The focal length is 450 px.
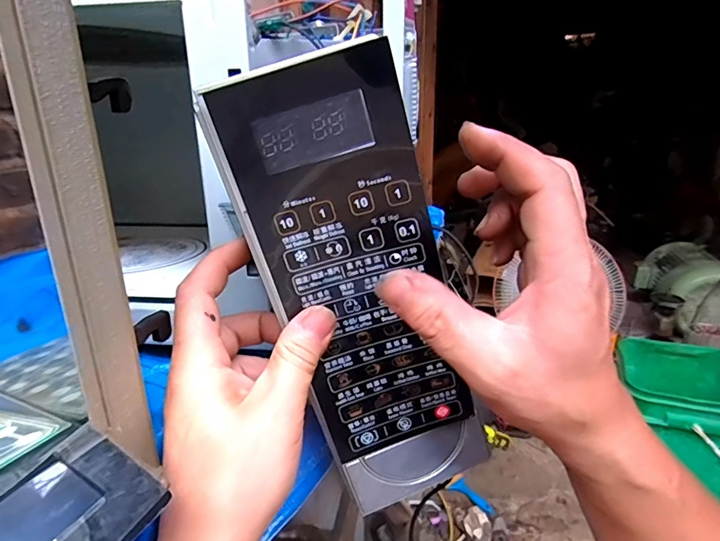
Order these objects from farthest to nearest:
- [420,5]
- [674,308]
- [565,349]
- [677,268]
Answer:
[677,268] → [674,308] → [420,5] → [565,349]

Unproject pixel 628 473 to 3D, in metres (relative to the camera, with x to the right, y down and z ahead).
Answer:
(0.121, 0.091, 0.204)

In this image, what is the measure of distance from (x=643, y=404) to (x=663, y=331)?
3.329ft

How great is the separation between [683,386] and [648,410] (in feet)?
1.016

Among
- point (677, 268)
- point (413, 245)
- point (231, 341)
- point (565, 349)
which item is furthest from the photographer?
point (677, 268)

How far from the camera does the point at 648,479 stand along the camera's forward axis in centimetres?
20.8

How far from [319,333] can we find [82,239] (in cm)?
11.2

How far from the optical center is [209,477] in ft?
0.617

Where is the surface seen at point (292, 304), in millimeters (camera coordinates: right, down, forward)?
(-35, 18, 237)

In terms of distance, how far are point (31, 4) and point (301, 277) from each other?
146 millimetres

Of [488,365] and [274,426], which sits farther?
[274,426]

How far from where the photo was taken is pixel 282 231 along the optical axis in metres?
0.225

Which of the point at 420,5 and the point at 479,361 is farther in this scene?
the point at 420,5

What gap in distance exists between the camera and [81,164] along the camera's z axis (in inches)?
6.61

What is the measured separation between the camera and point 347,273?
0.235 m

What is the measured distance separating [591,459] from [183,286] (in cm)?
20.7

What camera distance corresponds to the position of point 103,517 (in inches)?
6.17

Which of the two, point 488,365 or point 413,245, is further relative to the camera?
point 413,245

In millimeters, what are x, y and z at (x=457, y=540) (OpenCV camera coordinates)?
(247, 685, 1152)

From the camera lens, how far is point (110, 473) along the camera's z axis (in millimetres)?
168

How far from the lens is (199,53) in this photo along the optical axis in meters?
0.277

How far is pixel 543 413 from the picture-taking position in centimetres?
18.8

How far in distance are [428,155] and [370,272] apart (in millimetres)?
1604
